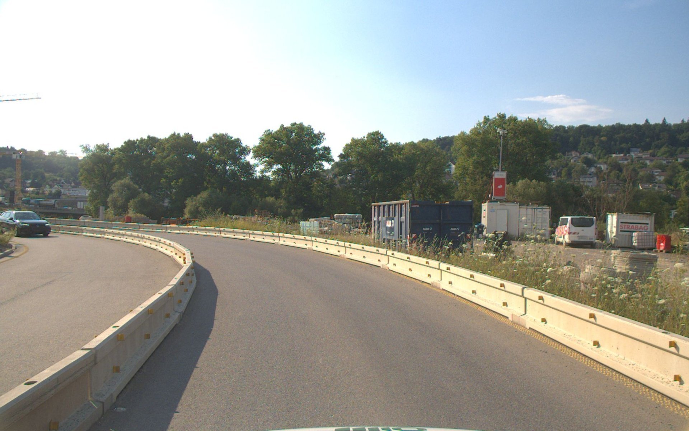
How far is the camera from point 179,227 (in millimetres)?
38709

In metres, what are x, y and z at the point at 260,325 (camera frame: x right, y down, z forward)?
(-1.25, 1.51, 8.06)

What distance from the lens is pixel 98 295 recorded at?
11.3m

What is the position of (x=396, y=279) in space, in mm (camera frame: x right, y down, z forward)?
(1081, 1486, 13432)

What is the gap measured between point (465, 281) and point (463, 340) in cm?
385

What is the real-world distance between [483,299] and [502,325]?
1686 mm

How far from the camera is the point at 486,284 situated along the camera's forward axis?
9743mm

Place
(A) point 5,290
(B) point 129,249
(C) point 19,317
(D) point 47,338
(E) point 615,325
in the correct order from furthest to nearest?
(B) point 129,249 > (A) point 5,290 > (C) point 19,317 > (D) point 47,338 > (E) point 615,325

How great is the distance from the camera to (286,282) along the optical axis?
1307cm

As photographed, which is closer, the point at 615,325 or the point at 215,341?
the point at 615,325

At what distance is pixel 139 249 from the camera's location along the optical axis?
24.7 metres

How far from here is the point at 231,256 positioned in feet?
66.5

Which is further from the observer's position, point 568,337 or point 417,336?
point 417,336

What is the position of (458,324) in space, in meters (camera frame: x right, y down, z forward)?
(1.51, 1.49, 8.08)

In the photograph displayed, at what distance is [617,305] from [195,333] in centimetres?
539

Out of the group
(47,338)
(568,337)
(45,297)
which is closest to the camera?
(568,337)

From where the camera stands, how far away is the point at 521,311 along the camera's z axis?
8312 mm

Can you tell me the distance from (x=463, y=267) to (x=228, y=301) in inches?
174

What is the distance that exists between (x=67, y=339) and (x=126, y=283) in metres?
5.99

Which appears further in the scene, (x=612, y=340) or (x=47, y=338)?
(x=47, y=338)

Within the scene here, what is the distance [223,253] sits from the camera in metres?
21.9

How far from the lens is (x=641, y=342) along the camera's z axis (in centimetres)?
546

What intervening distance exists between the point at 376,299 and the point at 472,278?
1744mm
